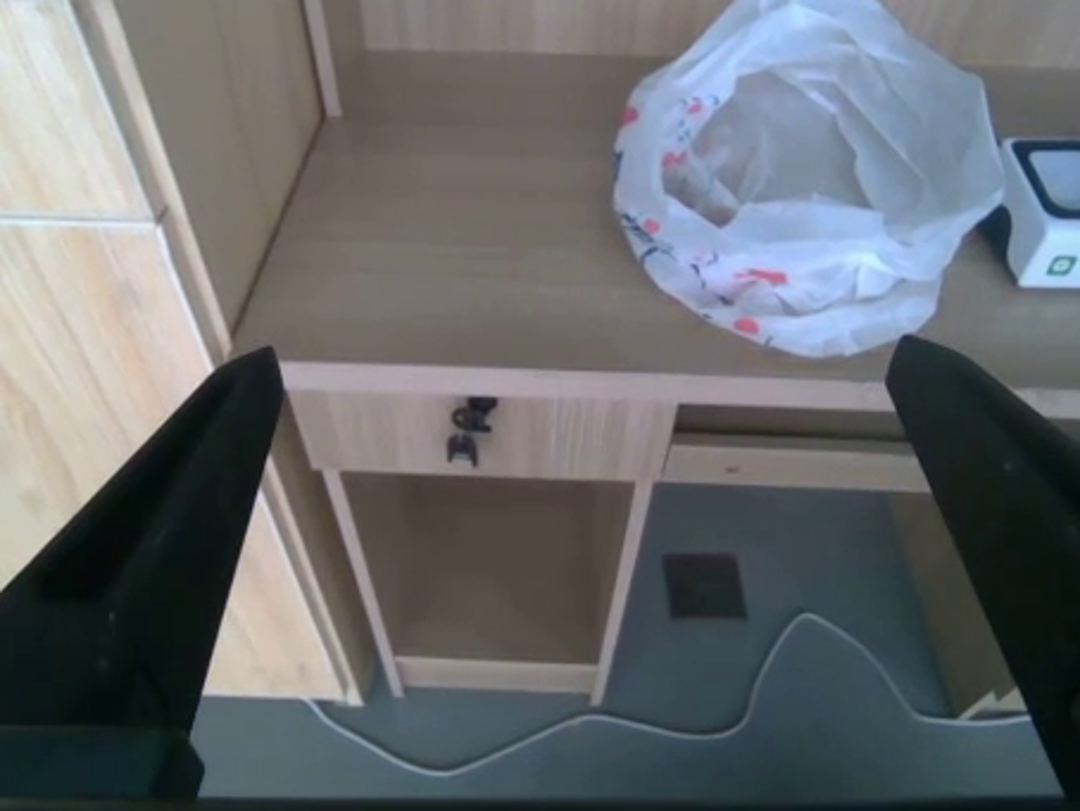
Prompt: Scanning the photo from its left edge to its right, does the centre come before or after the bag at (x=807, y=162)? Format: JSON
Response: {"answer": "before"}

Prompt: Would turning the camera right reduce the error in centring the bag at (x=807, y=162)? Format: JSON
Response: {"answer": "yes"}

